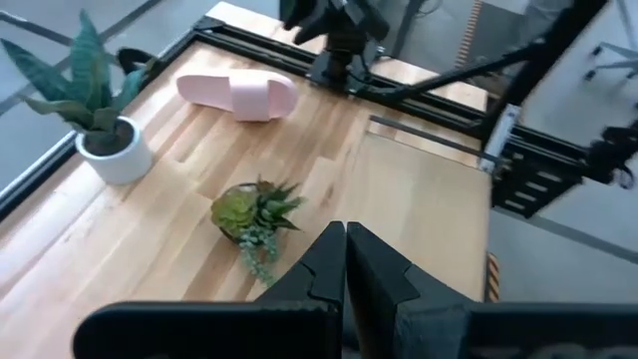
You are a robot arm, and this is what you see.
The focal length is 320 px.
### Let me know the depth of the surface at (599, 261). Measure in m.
1.66

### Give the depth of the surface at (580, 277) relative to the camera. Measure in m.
1.59

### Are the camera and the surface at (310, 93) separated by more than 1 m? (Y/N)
N

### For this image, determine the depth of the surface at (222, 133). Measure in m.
0.66

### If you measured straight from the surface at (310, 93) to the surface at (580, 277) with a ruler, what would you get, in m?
1.71

